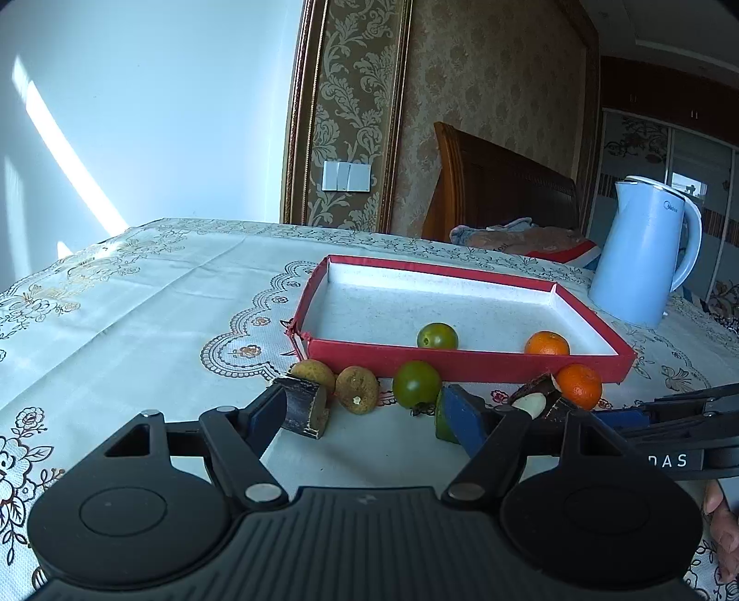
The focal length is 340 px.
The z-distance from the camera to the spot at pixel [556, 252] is 136 centimeters.
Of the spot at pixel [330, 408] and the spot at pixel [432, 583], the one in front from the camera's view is the spot at pixel [432, 583].
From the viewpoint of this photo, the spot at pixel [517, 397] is 22 centimeters away.
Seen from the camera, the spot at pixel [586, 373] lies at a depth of 23 centimeters.
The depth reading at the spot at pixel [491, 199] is 144 centimeters.
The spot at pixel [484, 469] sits 7 centimeters from the camera.
